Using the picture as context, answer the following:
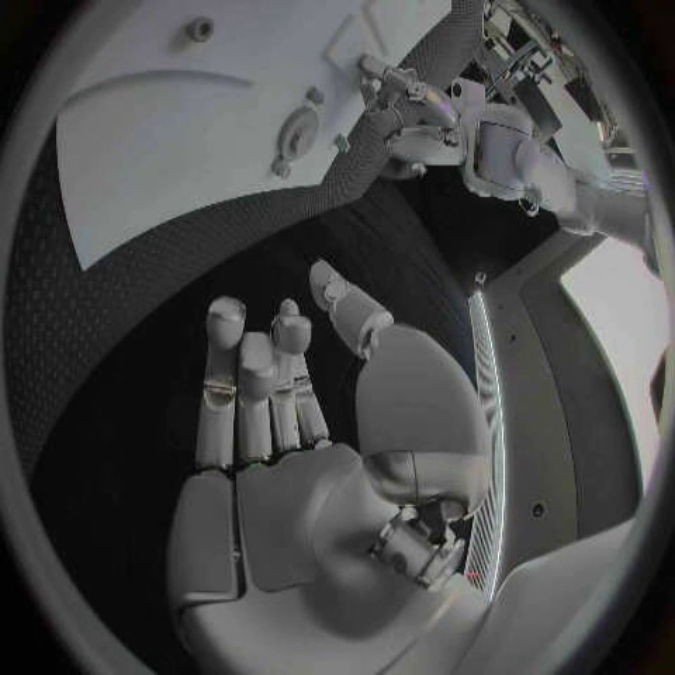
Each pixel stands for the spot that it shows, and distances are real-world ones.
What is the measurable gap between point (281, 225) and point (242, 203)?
14.6 centimetres

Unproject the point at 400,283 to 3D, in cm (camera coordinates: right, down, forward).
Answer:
(54.4, -34.1, 143.6)

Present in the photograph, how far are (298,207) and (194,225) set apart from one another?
9.49 inches

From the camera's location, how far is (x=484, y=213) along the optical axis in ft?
6.81

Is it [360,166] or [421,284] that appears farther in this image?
[421,284]

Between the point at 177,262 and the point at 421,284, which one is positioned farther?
the point at 421,284

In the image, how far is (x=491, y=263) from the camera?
94.10 inches

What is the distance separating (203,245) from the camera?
20.0 centimetres

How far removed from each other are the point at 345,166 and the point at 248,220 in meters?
0.27

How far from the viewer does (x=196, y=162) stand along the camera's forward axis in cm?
11.1

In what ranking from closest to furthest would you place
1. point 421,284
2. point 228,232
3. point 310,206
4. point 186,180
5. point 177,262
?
point 186,180
point 177,262
point 228,232
point 310,206
point 421,284

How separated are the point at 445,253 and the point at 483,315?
3.263 ft

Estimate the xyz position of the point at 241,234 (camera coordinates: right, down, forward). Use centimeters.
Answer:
(-14.1, -12.8, 25.9)

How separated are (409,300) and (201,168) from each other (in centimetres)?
155.0

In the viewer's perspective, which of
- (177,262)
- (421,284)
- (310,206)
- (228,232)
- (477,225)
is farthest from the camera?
(477,225)

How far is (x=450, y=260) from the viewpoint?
2.66m

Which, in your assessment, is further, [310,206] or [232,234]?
[310,206]

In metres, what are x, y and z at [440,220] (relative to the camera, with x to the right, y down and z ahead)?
(1.650, -1.415, 2.396)

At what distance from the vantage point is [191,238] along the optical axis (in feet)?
0.57

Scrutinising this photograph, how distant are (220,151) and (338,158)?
0.28 m

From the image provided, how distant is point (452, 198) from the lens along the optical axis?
2172 millimetres

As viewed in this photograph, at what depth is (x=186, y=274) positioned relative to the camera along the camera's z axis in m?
0.20

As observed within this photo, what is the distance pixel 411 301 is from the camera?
147.5 cm
